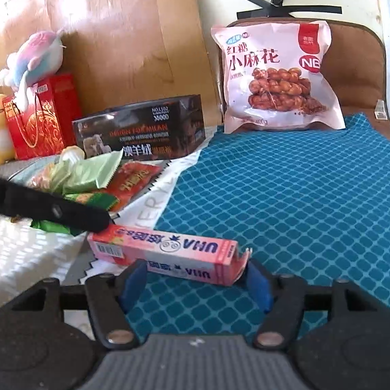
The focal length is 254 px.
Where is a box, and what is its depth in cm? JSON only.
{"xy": [164, 253], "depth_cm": 14.2}
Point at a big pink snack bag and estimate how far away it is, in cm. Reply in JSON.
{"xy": [279, 77], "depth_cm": 36.5}
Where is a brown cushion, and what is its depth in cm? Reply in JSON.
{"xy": [358, 70], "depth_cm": 39.9}
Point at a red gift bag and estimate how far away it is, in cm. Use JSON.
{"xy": [42, 114], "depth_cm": 51.2}
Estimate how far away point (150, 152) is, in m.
0.371
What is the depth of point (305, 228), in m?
0.184
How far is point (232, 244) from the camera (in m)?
0.141
